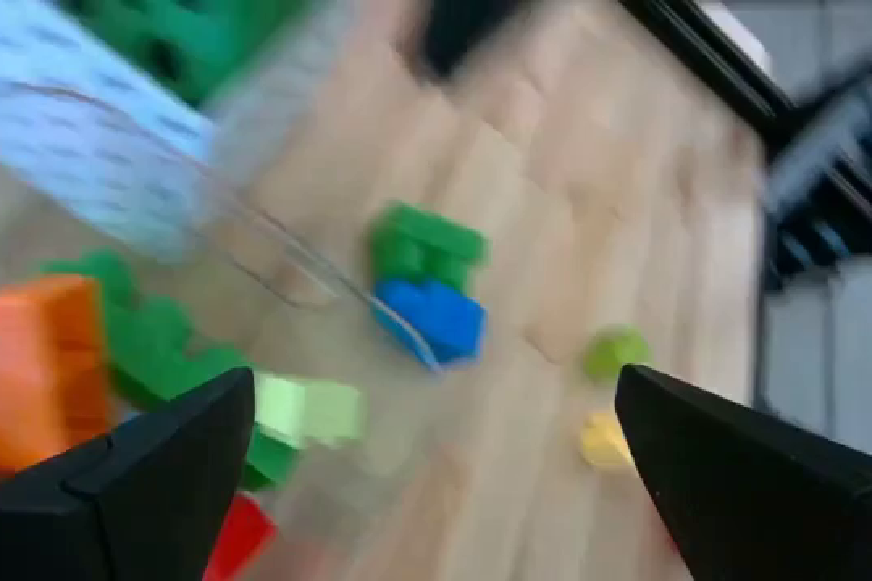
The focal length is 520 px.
distance from fingertips to the blue brick at <444, 315> (cm) = 17.6
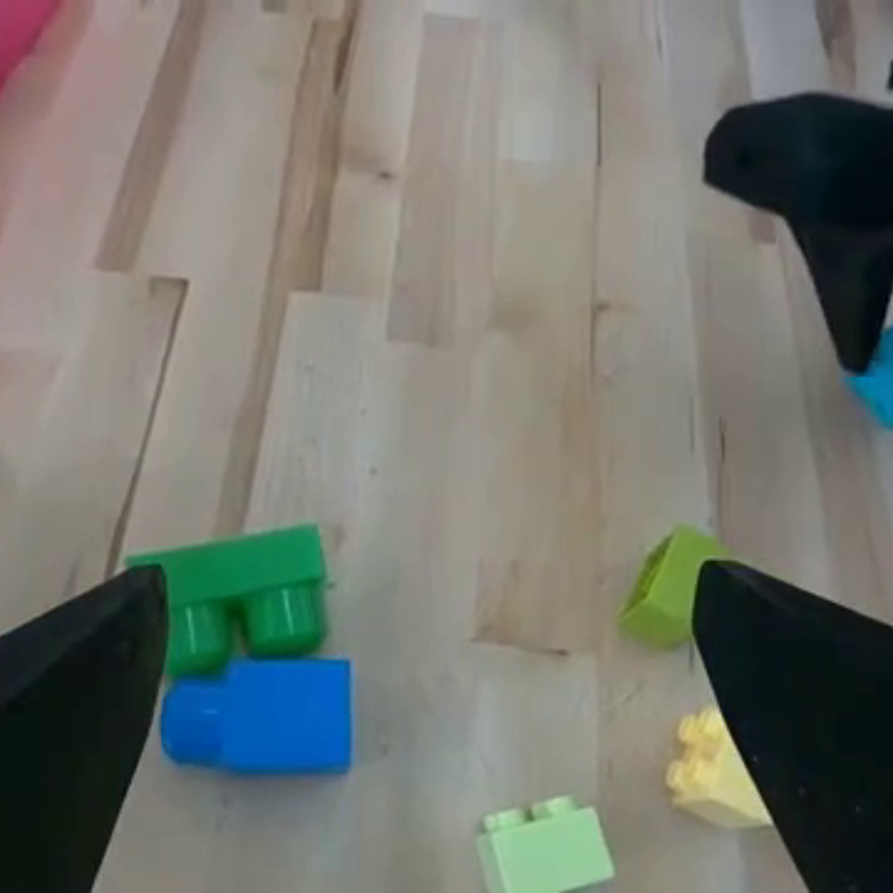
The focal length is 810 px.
distance from fingertips to the yellow brick at <710, 780> (cm) = 17.9
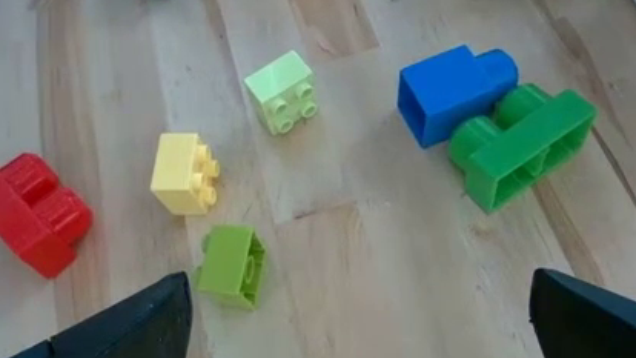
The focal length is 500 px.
distance from fingertips to the blue brick at <453, 85> (cm) = 17.1
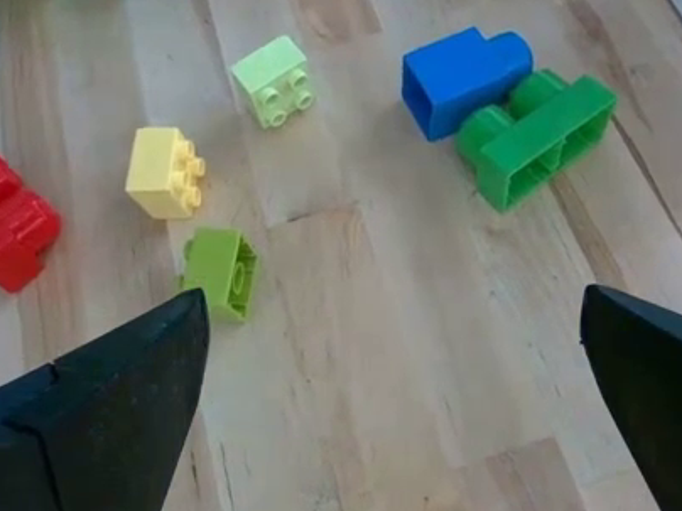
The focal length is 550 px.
distance from fingertips to the yellow brick at <166, 171> (cm) = 16.5
